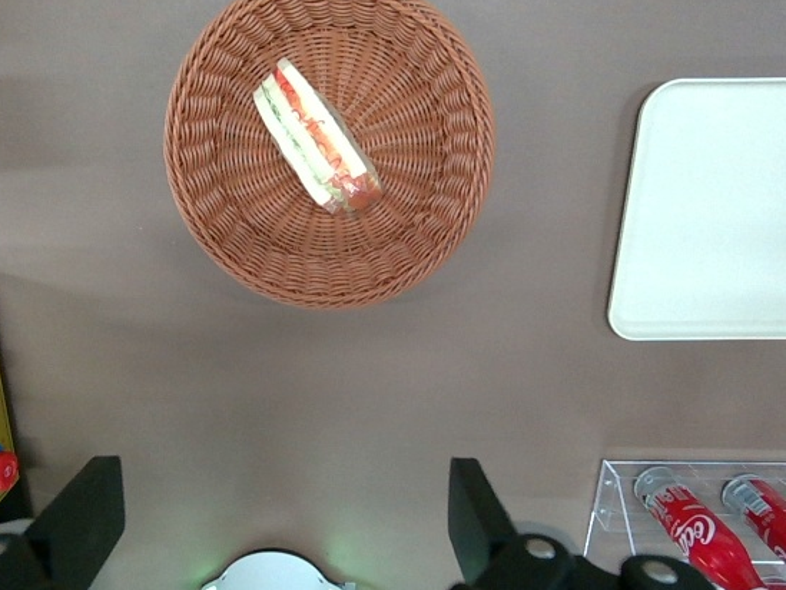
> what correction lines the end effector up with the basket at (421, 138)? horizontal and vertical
Needs 0.100 meters right and 0.132 meters up to point at the basket at (421, 138).
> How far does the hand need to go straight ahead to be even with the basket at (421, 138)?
Around 0.392 meters to go.
